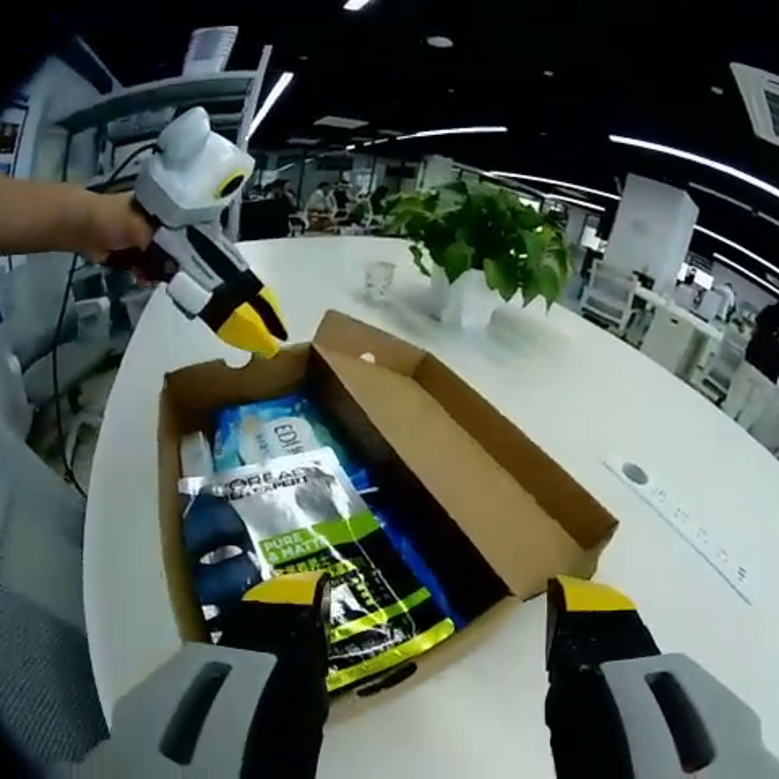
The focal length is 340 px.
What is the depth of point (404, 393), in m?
0.35
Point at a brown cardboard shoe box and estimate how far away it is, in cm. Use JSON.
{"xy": [499, 520], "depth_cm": 22.2}
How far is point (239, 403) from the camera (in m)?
0.30
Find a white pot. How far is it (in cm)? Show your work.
Pixel: (466, 304)
Edges: (433, 297), (501, 300)
Size in the image = sqrt((501 - 433)**2 + (300 - 297)**2) = 68 px
Actual size ~ 14.0 cm
Depth = focal length * actual size / size in the image = 340 * 14.0 / 68 = 70.0 cm
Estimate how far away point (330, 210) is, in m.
4.71
